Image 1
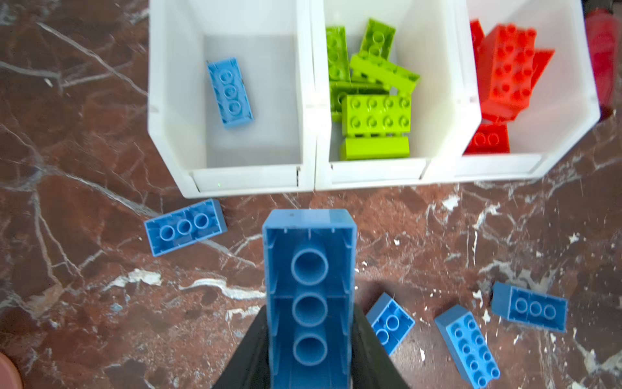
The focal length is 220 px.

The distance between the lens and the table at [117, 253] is twenty-two centimetres.
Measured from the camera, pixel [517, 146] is twenty-four centimetres away.
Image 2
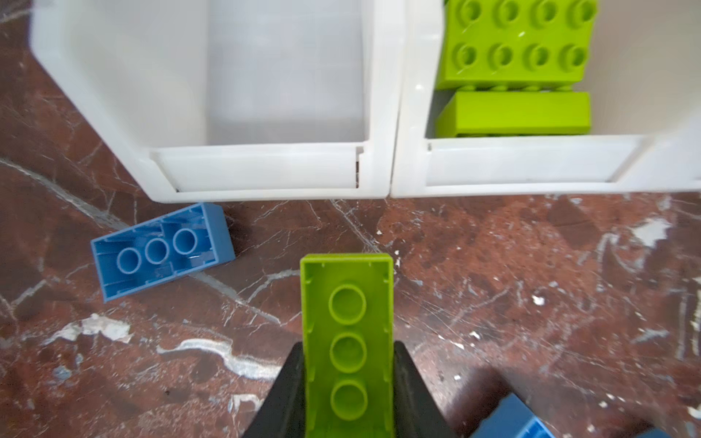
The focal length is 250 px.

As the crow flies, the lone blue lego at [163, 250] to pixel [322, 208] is nine centimetres.
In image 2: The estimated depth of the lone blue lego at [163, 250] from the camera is thirteen centimetres.
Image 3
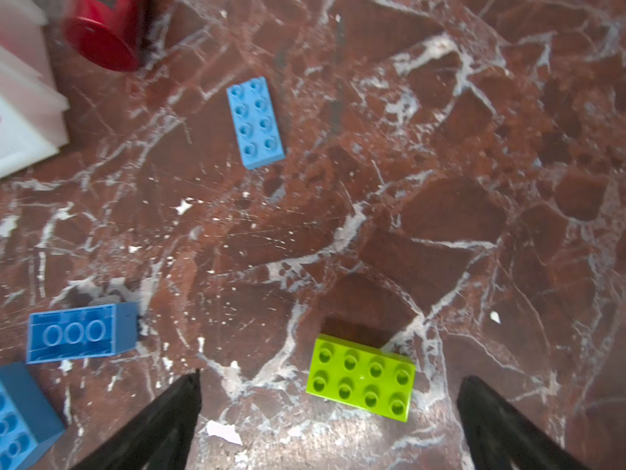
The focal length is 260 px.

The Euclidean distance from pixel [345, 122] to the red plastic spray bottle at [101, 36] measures nineteen centimetres.
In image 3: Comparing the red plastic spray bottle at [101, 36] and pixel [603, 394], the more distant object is the red plastic spray bottle at [101, 36].
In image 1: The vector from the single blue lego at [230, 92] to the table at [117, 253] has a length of nineteen centimetres.
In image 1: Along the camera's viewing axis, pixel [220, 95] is twenty-three centimetres out.
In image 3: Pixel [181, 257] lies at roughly twenty-one centimetres from the camera.
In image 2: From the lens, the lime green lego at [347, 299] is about nine centimetres away.
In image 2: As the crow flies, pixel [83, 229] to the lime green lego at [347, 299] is eighteen centimetres.
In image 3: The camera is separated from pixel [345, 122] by twenty-one centimetres.
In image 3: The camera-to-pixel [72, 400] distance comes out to twenty centimetres.
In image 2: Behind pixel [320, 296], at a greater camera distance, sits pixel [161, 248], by five centimetres.
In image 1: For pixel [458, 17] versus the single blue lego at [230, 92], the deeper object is the single blue lego at [230, 92].
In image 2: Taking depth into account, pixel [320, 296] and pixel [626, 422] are twenty centimetres apart.
